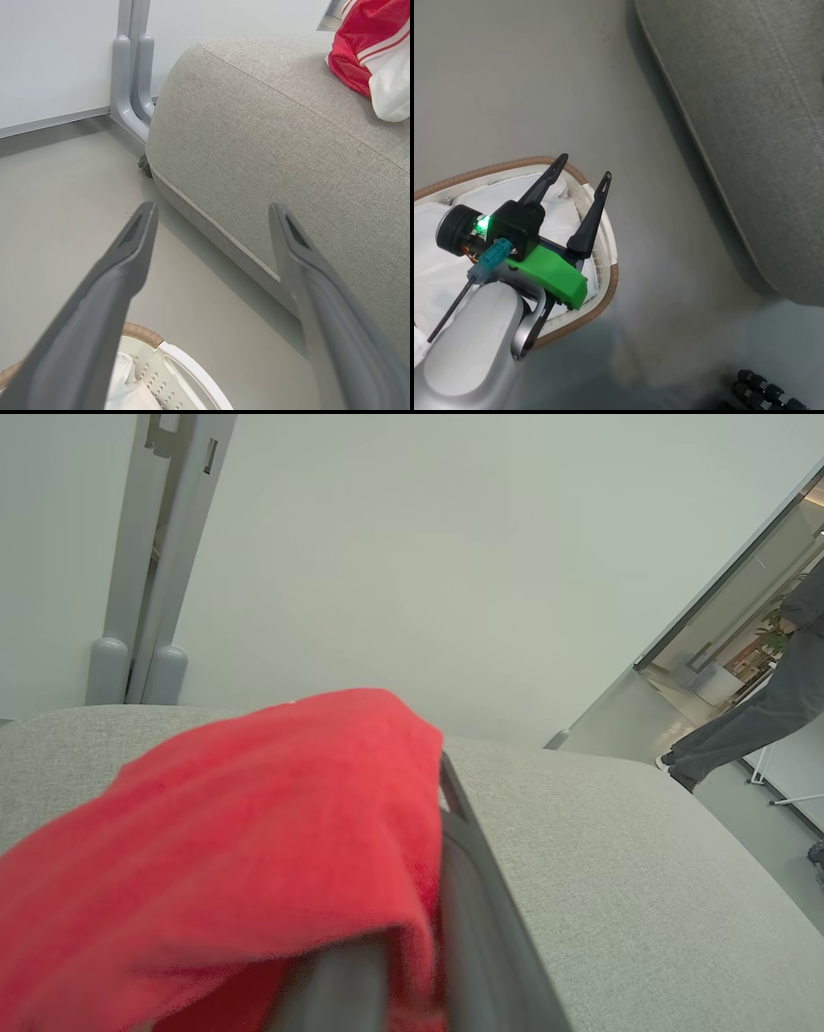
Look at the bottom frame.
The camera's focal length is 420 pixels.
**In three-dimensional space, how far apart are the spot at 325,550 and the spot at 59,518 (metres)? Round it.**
0.29 metres

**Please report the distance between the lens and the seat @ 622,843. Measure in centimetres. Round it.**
55 centimetres

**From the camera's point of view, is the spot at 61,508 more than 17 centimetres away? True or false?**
true

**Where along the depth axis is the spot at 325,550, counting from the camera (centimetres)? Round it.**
55 centimetres

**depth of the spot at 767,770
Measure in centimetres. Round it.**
312 centimetres

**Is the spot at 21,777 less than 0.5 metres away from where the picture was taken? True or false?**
true

